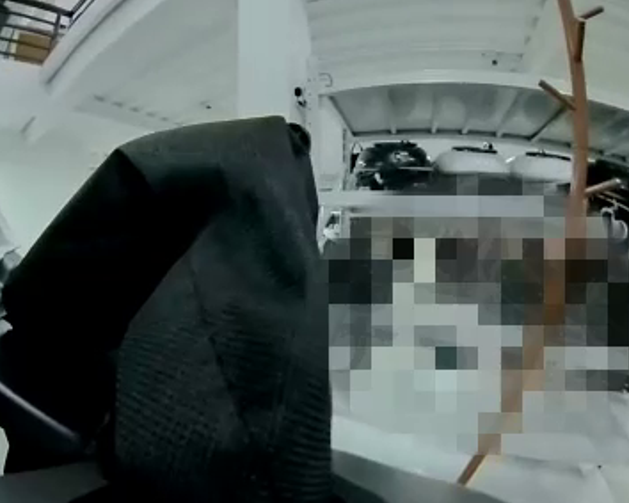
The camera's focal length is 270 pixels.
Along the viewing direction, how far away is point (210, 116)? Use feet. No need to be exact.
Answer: 10 ft
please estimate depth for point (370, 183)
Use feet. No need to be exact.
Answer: 3 ft
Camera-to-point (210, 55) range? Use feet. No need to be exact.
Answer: 7 ft
